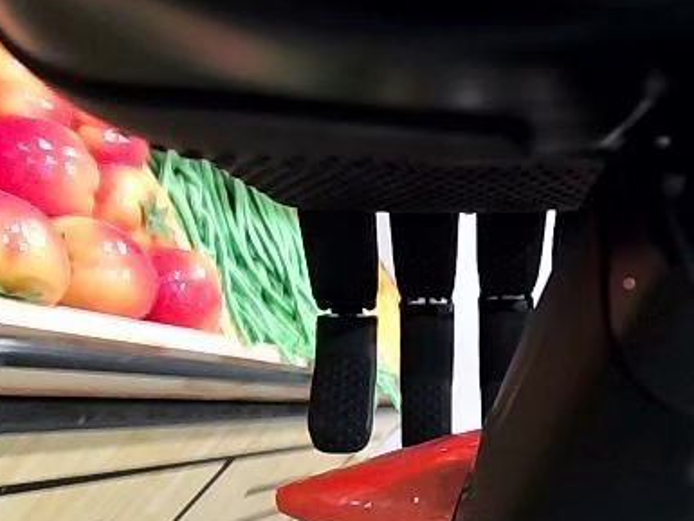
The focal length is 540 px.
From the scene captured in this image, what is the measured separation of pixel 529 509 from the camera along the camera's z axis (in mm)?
68

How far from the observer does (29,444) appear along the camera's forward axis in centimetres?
41.2

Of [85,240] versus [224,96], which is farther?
[85,240]

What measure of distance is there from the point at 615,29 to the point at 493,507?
0.063 m

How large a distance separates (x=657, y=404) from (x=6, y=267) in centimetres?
31.0

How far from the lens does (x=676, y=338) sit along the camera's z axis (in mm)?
49

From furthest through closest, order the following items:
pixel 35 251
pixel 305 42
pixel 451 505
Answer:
pixel 35 251 → pixel 451 505 → pixel 305 42

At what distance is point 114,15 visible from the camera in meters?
0.054

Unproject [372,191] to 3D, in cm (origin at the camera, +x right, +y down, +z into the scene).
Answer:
(0.4, -1.1, 9.2)

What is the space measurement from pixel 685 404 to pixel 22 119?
42.7cm

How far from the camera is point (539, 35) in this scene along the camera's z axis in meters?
0.047

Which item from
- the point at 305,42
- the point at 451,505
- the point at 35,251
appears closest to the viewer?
the point at 305,42

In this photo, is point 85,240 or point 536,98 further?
point 85,240

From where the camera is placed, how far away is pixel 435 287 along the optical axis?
15.0cm

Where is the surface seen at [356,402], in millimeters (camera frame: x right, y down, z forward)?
(2, 40, 150)

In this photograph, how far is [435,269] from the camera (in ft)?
0.481

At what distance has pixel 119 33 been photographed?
0.055 metres

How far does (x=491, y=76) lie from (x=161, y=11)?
0.028 m

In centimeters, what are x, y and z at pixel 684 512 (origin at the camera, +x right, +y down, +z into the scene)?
(4.1, 3.1, 5.7)

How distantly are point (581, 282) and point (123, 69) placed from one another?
50 mm

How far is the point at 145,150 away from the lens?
500 millimetres

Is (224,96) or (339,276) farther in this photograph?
(339,276)

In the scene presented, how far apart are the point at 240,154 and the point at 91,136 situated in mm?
410
